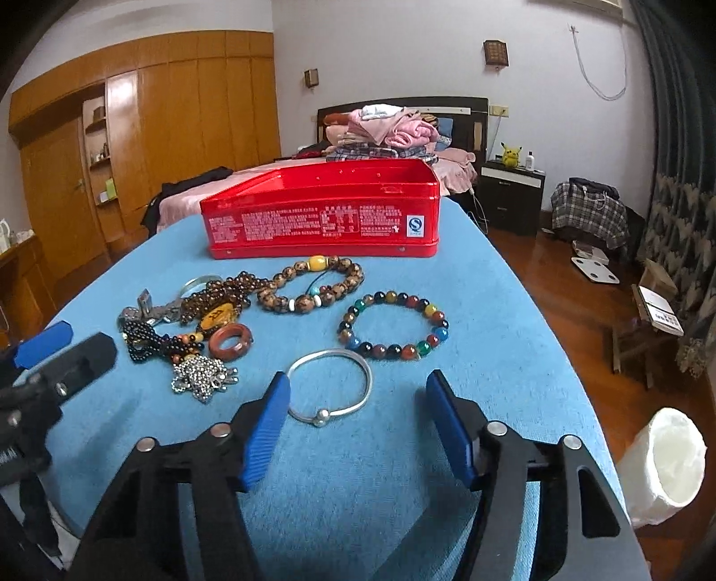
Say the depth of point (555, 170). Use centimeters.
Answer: 158.3 cm
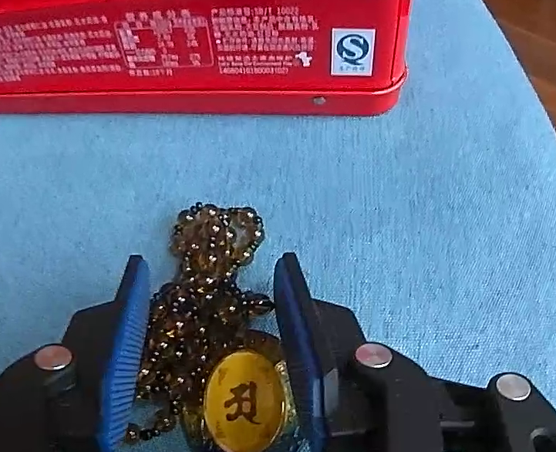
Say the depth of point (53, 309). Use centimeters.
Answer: 13.6 cm
